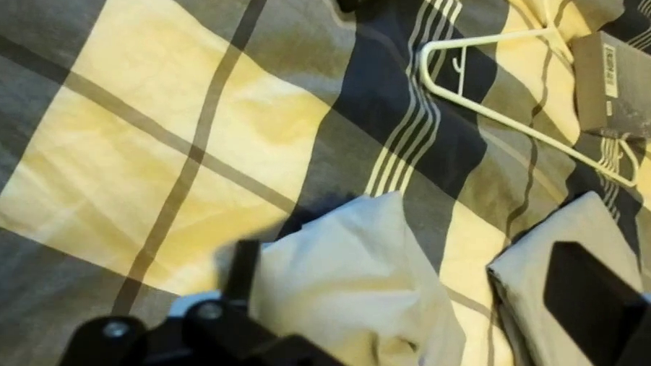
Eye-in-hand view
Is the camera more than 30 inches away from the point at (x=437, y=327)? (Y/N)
N
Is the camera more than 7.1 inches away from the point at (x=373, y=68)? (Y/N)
Y
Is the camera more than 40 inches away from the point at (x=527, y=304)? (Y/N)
N
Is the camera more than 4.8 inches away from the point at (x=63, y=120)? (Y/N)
Y
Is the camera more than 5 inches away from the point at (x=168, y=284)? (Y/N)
Y
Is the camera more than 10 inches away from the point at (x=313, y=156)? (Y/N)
Y
